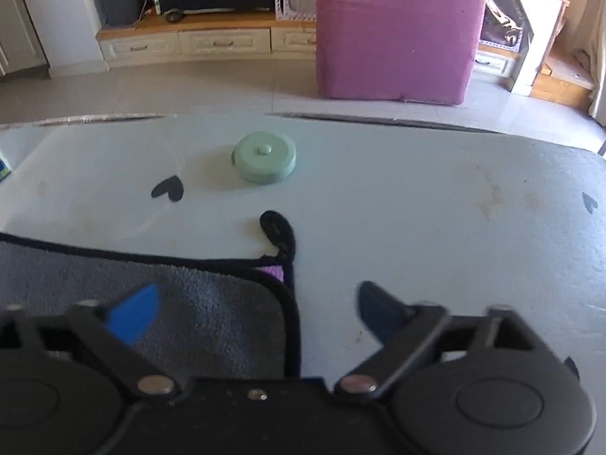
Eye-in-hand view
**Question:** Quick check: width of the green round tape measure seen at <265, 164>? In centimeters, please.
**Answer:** 5.3

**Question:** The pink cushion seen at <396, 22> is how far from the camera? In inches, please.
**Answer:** 47.3

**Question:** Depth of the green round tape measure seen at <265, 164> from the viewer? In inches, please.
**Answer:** 10.6

